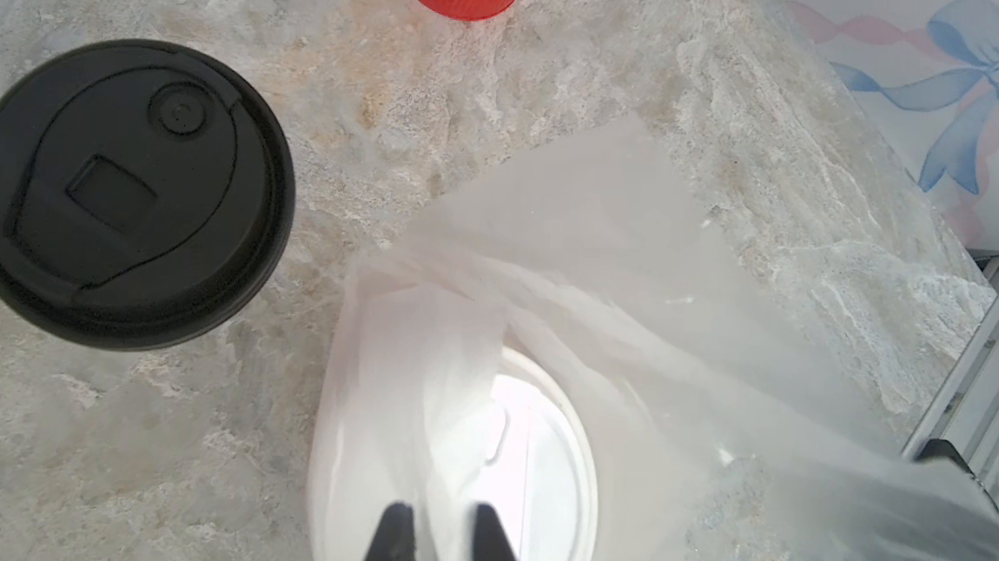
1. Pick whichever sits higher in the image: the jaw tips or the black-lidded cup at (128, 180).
the black-lidded cup at (128, 180)
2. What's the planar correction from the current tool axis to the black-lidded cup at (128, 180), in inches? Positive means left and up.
[3.5, 0.7]
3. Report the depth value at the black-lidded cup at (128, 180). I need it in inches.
6.4
